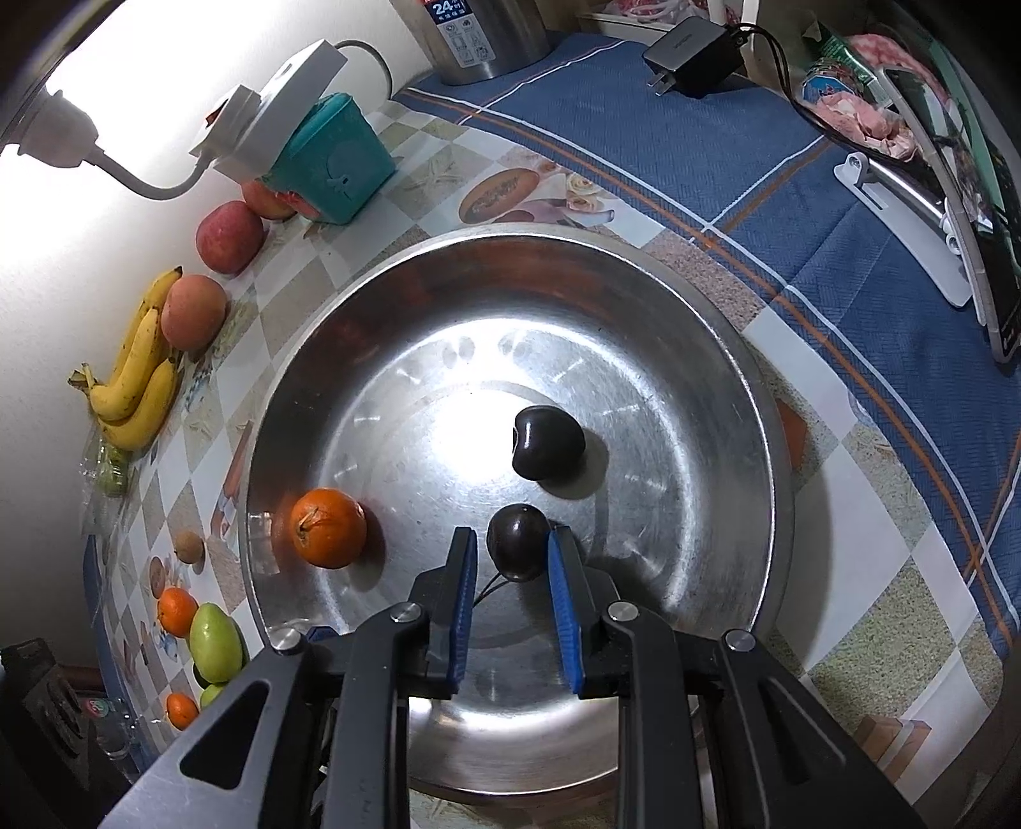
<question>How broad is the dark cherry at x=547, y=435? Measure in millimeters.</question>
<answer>25 millimetres.</answer>
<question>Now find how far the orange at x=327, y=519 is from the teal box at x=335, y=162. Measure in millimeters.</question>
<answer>233 millimetres.</answer>
